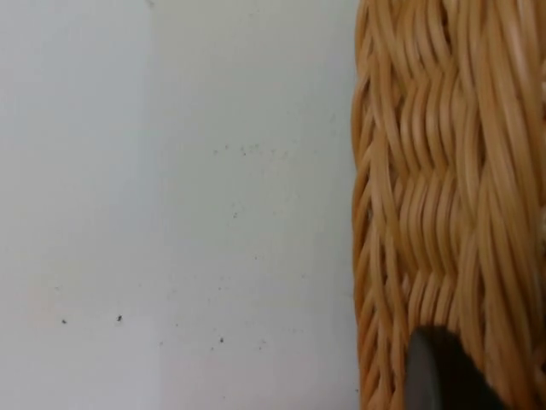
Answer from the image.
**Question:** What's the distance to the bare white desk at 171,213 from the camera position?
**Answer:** about 16.2 centimeters

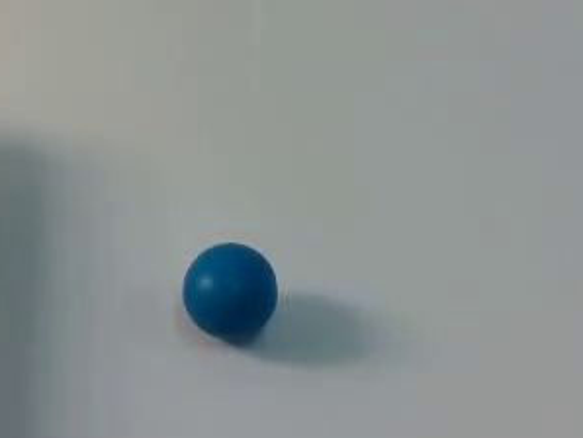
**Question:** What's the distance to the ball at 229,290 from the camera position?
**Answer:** about 52.3 centimeters

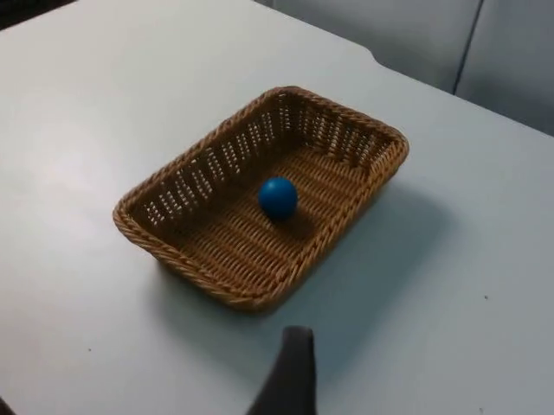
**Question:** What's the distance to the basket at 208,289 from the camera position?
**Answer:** about 45.7 centimeters

